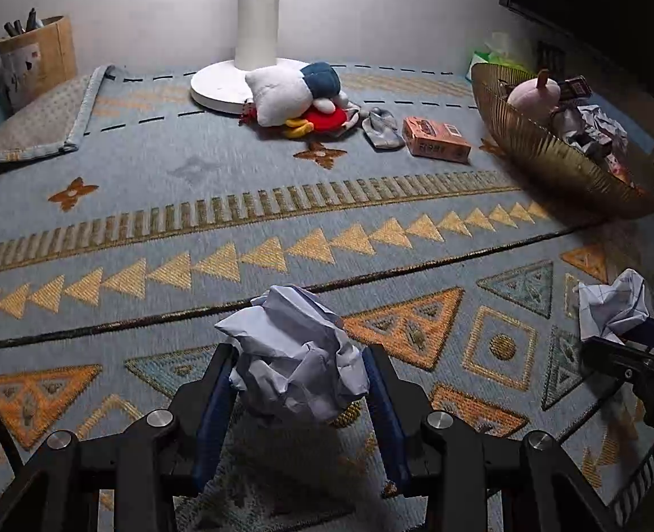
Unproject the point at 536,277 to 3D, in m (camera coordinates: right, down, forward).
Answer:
(0.149, 0.008, 0.217)

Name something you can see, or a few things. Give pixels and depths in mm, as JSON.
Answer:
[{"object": "crumpled white paper ball", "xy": [293, 355], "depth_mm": 98}, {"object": "white lamp", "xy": [256, 53], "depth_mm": 336}, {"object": "plush toy", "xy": [295, 96], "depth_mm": 259}, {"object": "small sock", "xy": [381, 130], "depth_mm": 296}, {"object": "orange box", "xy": [435, 139], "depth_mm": 282}]

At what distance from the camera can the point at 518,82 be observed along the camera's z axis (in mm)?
376

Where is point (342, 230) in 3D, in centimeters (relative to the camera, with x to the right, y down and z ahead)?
(0.9, -2.2, 21.7)

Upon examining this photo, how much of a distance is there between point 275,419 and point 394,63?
537 millimetres

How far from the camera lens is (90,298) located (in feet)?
0.519

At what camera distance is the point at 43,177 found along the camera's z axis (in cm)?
21.8

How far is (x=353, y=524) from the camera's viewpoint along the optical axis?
11.2cm

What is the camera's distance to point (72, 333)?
0.143 meters

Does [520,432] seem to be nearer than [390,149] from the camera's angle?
Yes

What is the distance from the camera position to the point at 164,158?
0.247 m

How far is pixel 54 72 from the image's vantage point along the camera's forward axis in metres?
0.244

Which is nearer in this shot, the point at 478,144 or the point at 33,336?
the point at 33,336

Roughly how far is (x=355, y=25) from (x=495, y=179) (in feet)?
1.009

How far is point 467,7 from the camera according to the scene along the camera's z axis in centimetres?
42.1

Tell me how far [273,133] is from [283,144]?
2.1 cm

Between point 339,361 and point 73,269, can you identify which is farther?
point 73,269

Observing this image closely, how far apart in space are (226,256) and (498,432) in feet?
0.569
